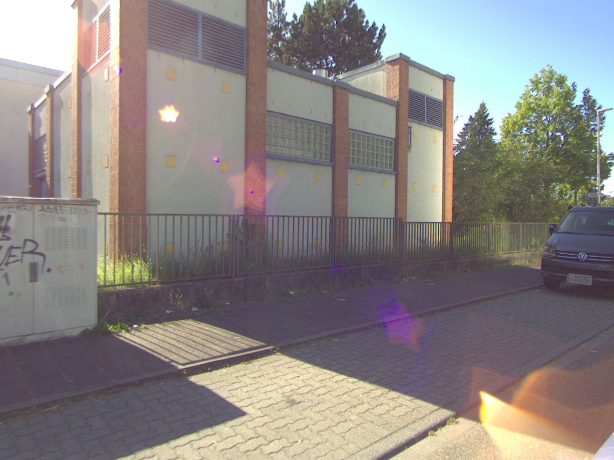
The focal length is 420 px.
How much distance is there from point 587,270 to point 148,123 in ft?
30.3

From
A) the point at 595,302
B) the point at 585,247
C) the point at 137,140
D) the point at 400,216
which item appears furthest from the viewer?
the point at 400,216

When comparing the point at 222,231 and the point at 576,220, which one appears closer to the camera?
the point at 222,231

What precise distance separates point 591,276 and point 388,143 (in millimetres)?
6113

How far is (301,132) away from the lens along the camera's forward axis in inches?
411

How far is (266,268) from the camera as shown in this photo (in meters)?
7.83

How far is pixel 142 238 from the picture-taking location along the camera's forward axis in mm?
6161

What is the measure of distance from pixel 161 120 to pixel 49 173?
5.48 meters

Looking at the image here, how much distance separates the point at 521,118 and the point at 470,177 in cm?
2157

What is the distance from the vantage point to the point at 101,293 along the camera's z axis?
5.68 m

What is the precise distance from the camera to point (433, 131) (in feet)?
46.8

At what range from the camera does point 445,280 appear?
1030cm

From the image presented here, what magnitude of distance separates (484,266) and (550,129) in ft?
92.9

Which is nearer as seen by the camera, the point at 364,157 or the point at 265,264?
the point at 265,264

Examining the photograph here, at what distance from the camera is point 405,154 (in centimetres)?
1306

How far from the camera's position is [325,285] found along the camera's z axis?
28.3 feet

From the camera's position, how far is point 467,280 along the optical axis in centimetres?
1041

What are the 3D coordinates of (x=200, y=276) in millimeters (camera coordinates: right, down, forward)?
(-1728, 714, 6783)

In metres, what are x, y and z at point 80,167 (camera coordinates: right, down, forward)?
(-5.10, -1.34, 9.27)

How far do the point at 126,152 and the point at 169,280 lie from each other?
2.44 m

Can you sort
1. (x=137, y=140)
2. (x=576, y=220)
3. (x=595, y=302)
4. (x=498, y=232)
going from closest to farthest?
(x=137, y=140)
(x=595, y=302)
(x=576, y=220)
(x=498, y=232)

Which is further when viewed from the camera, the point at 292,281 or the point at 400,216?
the point at 400,216

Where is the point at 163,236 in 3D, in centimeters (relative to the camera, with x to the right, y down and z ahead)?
(-271, 13, 787)
